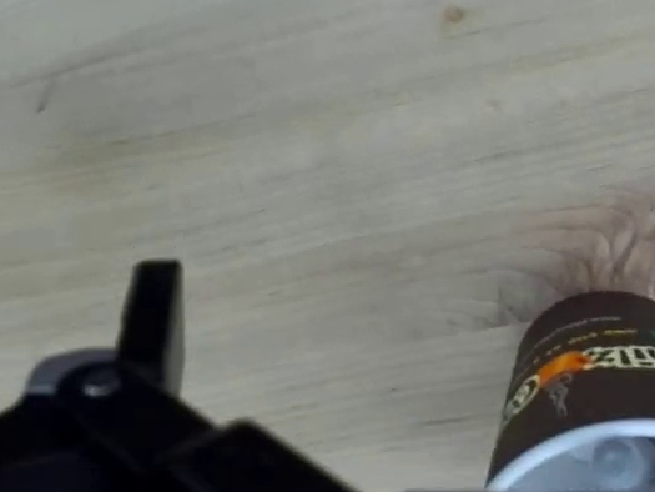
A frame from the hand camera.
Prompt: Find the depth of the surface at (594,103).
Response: 11.4 in

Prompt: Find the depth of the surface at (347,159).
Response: 12.2 in

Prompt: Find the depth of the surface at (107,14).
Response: 12.1 in

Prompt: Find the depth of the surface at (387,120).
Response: 11.9 in

